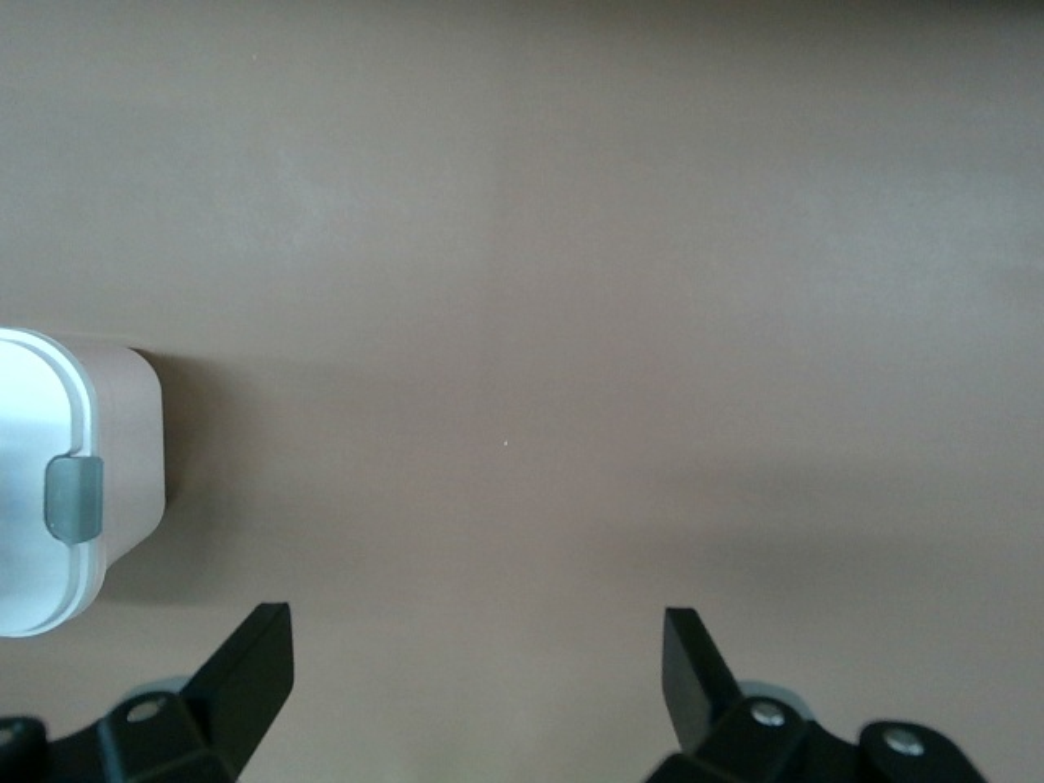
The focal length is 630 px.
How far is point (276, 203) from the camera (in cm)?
58.2
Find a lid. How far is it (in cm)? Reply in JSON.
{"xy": [53, 555], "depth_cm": 47.0}
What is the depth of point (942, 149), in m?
0.569
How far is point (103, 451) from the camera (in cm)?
49.4
